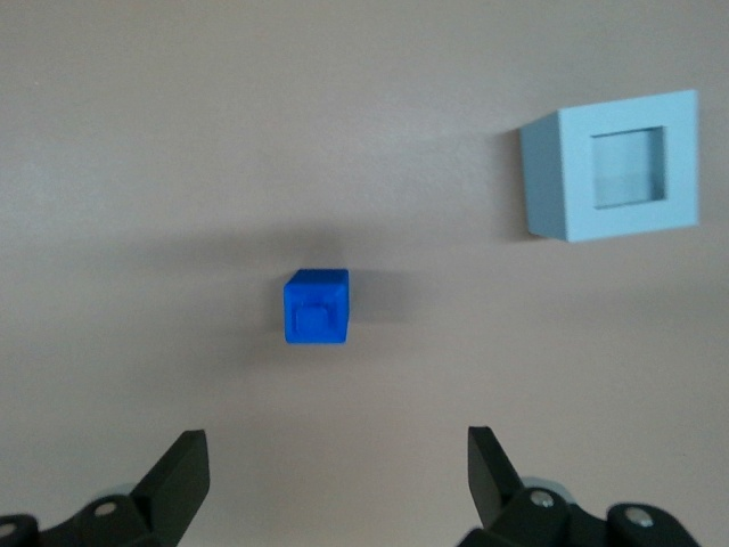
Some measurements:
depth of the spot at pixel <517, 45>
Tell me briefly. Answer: Somewhere near 0.36 m.
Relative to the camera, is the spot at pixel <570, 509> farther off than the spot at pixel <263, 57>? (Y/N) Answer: N
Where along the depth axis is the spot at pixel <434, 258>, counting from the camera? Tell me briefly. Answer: Its depth is about 0.38 m.
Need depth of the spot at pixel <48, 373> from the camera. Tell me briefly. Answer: Approximately 0.40 m.
